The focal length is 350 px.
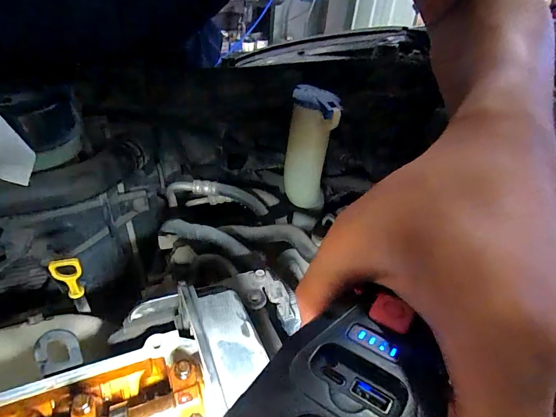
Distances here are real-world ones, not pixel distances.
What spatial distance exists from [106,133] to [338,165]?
0.32 meters

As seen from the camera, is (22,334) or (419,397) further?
(22,334)

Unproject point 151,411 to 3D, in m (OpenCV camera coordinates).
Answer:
(-0.093, 0.149, 0.254)

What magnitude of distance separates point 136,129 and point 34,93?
0.13m

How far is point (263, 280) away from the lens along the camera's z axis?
0.33 m

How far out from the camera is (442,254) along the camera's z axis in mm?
121

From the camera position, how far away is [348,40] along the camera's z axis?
18.62 inches

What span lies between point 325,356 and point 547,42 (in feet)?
0.85

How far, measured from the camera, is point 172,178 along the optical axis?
554 millimetres

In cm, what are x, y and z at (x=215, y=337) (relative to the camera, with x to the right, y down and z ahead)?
(-4.4, 9.0, 24.2)

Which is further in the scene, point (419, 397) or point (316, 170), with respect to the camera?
point (316, 170)

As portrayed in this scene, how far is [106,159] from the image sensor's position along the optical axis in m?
0.42

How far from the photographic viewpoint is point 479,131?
15.6 cm

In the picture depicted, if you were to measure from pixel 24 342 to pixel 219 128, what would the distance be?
0.35 m

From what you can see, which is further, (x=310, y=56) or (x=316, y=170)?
(x=310, y=56)

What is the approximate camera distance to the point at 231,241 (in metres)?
0.42

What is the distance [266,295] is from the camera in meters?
0.32

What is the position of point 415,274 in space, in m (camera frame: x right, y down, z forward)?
(0.049, 0.024, 0.124)

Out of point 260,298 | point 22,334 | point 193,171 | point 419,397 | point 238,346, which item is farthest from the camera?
point 193,171

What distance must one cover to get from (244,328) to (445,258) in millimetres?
169

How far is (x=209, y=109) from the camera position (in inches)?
20.19

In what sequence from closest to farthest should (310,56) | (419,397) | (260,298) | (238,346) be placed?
(419,397), (238,346), (260,298), (310,56)
